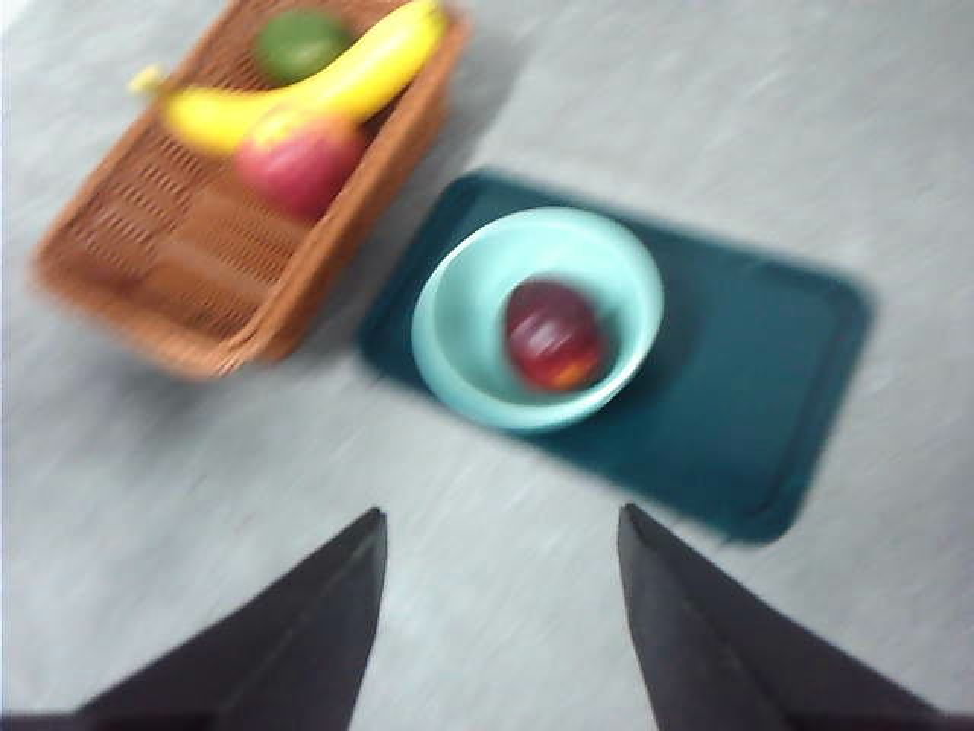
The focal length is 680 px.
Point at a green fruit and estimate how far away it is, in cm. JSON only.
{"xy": [299, 41], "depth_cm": 48.2}
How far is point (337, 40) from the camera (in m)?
0.484
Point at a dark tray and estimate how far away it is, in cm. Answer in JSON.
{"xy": [716, 433], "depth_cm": 35.8}
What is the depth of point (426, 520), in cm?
37.5
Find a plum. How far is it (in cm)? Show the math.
Location: (553, 335)
Edge pixels: (555, 280), (555, 390)
Size in the image = 390 - 280 = 110 px
Physical size ~ 5.7 cm
Distance from the camera = focal length * physical size / size in the image = 680 * 5.7 / 110 = 35.2 cm
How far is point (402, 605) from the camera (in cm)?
35.8
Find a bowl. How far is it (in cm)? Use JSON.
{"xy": [576, 247], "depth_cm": 37.5}
